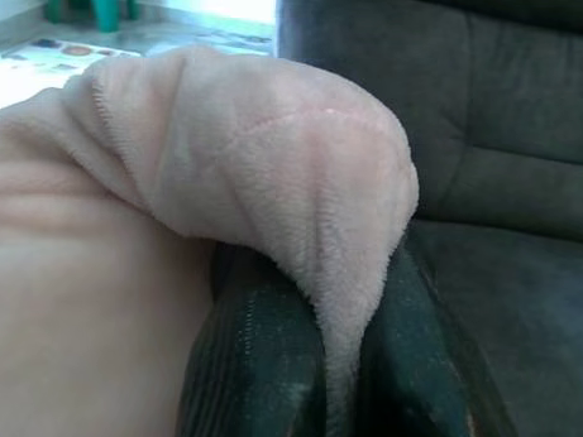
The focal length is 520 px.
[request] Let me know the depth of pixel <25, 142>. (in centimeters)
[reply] 11
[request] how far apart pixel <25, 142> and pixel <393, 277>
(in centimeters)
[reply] 8
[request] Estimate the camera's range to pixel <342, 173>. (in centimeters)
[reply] 7
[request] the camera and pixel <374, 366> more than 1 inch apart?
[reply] yes
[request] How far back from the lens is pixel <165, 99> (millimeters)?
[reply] 92
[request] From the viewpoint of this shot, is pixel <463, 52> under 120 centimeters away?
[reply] yes
